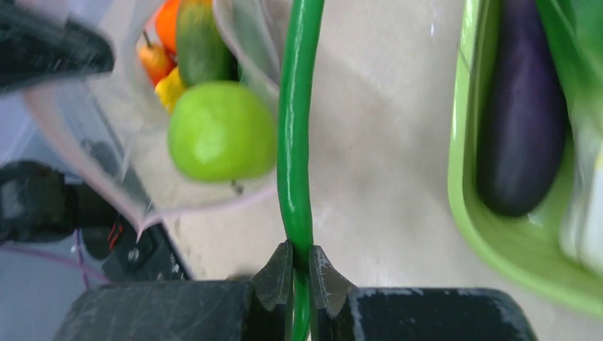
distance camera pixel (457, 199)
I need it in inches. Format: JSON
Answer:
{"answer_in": 7.2}
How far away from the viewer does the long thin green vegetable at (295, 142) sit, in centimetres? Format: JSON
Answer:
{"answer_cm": 13.6}
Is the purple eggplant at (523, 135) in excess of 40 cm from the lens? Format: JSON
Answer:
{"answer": false}
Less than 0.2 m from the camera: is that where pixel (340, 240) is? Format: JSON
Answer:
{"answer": false}
